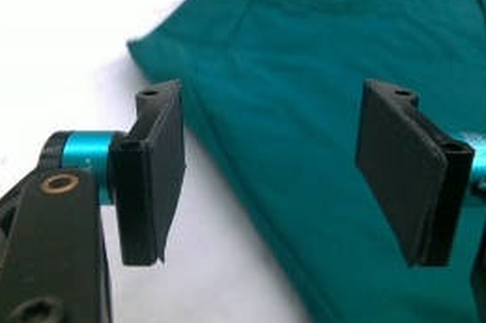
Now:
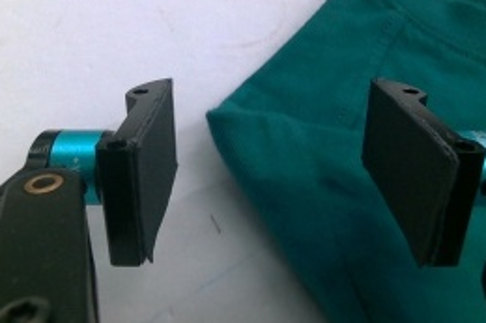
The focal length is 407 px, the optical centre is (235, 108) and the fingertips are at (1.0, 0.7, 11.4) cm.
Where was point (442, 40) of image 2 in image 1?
out of view
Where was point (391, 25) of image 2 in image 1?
out of view
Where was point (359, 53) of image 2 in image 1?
[228, 9]
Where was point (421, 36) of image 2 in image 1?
out of view
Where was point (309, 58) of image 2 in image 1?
[194, 14]
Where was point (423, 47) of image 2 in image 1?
[270, 2]
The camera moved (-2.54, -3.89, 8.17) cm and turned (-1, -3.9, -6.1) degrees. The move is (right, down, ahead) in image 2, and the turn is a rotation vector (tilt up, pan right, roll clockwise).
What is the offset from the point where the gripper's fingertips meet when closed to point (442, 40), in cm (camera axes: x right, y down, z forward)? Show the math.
In image 1: out of view, so can't triangulate
Depth by eye ~ 14.8 cm
Right of the camera = (x - centre x) * depth / focal length = (442 - 235) * 14.8 / 407 = 7.5 cm
Down from the camera = (y - centre y) * depth / focal length = (40 - 108) * 14.8 / 407 = -2.5 cm
From the fingertips = (right, down, depth) - fingertips = (7.5, -2.5, 14.8) - (1.0, 0.7, 11.4) = (6.5, -3.2, 3.4) cm
Between the fingers? no
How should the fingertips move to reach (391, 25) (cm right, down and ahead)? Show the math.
In image 1: out of view, so can't triangulate
Depth by eye ~ 14.9 cm
Right of the camera = (x - centre x) * depth / focal length = (391 - 235) * 14.9 / 407 = 5.7 cm
Down from the camera = (y - centre y) * depth / focal length = (25 - 108) * 14.9 / 407 = -3.0 cm
From the fingertips = (right, down, depth) - fingertips = (5.7, -3.0, 14.9) - (1.0, 0.7, 11.4) = (4.7, -3.7, 3.5) cm
Between the fingers? no
